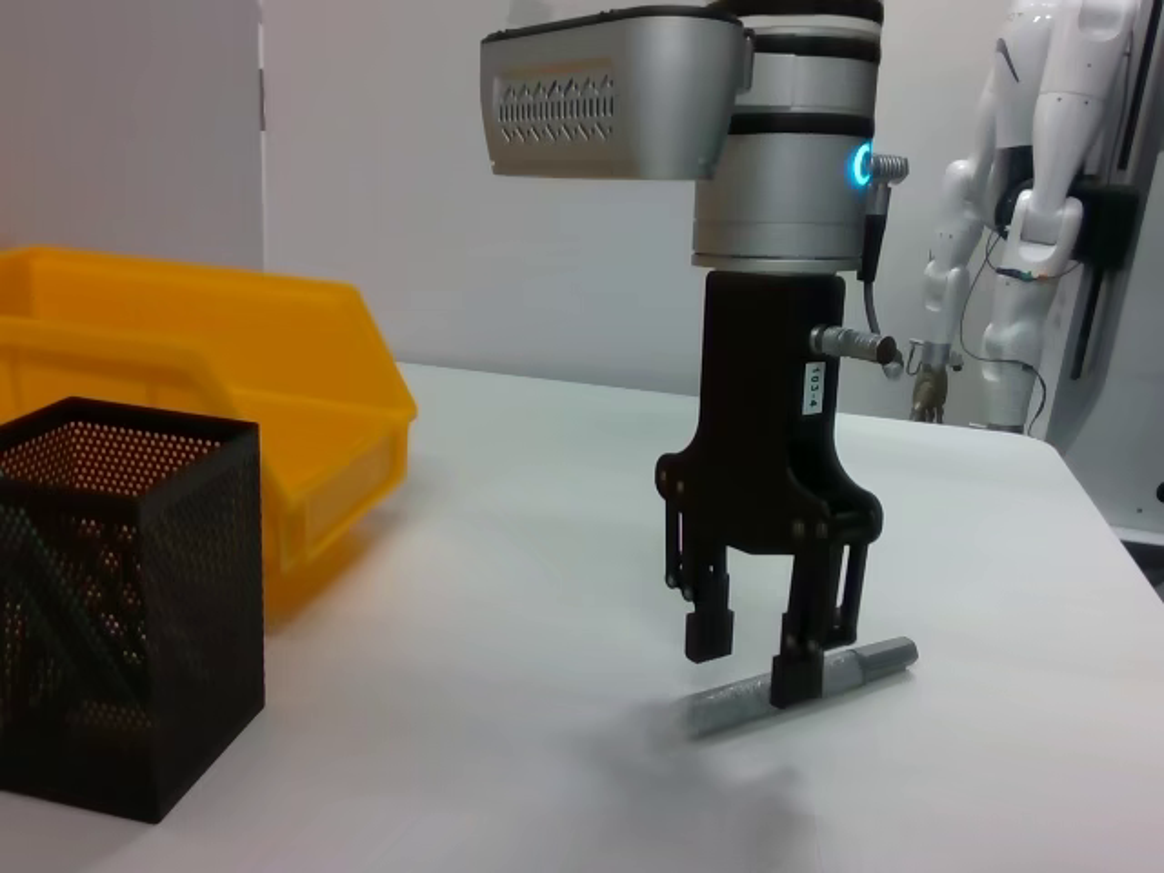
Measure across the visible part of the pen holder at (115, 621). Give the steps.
True span ~ 13.4 cm
Edge pixels: (132, 406), (132, 819)
Span in the image = 819 - 406 = 413 px
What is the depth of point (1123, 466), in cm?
199.0
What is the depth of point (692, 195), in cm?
81.5
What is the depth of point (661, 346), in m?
0.855
